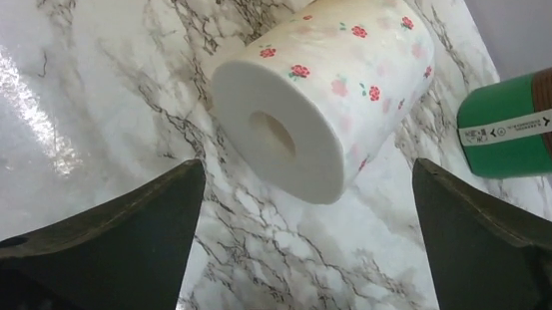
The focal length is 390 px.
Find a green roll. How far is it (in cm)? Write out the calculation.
Pixel: (535, 124)
Edge pixels: (524, 76), (540, 173)
Size in pixels = √((540 − 524)² + (173 − 76)²) = 98 px
Physical size ≈ 9.9 cm
Distance from the camera = focal length × physical size / size in pixels = 390 × 9.9 / 98 = 39.4 cm
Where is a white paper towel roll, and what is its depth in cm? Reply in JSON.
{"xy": [309, 101], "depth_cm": 19.1}
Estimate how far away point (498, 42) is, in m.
0.510
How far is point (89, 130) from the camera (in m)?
0.229
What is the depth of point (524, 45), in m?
0.490
